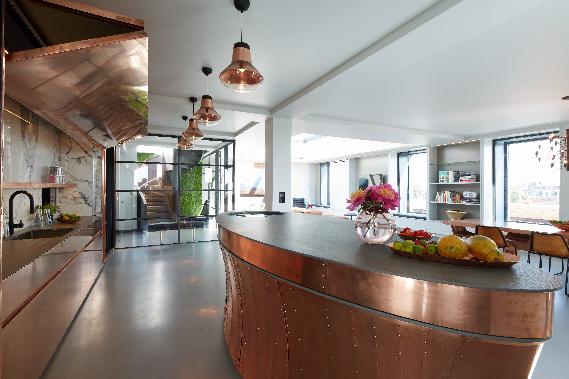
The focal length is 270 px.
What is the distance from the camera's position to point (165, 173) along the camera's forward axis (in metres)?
6.47

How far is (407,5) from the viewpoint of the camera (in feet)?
6.75

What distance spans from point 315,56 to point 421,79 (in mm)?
1618

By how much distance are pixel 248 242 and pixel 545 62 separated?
386cm

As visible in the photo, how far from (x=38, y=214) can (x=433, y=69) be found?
4.86 m

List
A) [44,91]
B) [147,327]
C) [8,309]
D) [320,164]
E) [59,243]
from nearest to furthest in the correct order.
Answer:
1. [8,309]
2. [44,91]
3. [59,243]
4. [147,327]
5. [320,164]

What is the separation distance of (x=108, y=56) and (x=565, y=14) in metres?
3.36

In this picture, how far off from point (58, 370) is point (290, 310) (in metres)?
1.98

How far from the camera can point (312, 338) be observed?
128cm

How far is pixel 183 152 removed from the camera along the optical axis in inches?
260

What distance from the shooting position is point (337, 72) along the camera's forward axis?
3076 millimetres

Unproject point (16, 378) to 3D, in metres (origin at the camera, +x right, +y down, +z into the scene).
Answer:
(-1.47, 1.04, 1.49)

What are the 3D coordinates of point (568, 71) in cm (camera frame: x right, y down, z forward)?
(339, -140, 325)

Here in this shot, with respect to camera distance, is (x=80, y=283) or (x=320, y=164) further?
(x=320, y=164)

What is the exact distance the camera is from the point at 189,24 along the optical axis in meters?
2.33

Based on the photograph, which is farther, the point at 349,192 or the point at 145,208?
the point at 349,192

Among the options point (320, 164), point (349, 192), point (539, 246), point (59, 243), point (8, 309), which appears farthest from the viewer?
point (320, 164)

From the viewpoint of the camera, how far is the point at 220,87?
3.80 meters

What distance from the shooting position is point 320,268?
1.15 meters

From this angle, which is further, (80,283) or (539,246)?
(539,246)

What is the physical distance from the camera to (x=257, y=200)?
1308cm

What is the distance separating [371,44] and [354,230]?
1.81 metres

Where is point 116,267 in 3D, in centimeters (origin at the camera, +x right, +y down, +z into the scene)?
(-284, 132, 461)
